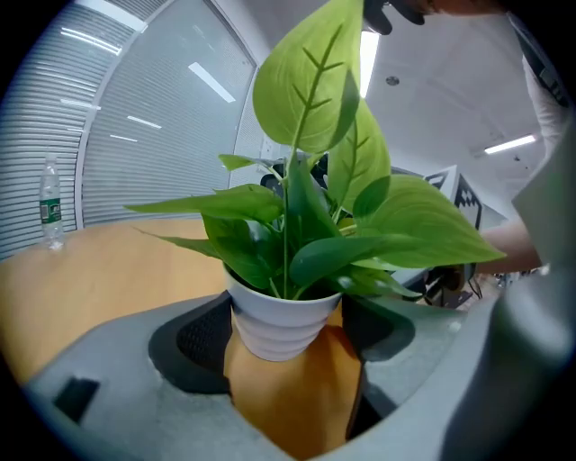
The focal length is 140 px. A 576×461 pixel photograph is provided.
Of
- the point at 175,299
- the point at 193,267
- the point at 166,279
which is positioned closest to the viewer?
the point at 175,299

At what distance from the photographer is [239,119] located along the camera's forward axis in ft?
3.61

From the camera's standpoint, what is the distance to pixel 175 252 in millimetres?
280

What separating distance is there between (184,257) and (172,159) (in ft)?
2.52

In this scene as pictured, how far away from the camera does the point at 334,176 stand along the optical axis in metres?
0.08

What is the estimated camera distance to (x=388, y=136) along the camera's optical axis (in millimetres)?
2398

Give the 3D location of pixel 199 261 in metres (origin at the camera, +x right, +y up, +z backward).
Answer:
(-0.203, -0.076, -0.271)

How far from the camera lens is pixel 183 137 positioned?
64.8 cm

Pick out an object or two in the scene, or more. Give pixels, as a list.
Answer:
- pot [270, 311]

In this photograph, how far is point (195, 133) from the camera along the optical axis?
0.73 metres

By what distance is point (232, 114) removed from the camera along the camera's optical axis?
0.99m

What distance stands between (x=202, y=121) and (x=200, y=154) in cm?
25.5

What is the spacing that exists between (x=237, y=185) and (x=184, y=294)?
135.9 centimetres

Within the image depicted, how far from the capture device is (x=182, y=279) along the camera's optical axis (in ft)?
0.66

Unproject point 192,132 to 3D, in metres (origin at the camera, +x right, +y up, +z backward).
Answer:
(-0.663, 0.653, -0.699)

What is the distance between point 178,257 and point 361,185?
14.44 inches

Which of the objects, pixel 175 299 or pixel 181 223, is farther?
pixel 181 223

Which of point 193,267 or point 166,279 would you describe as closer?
point 166,279
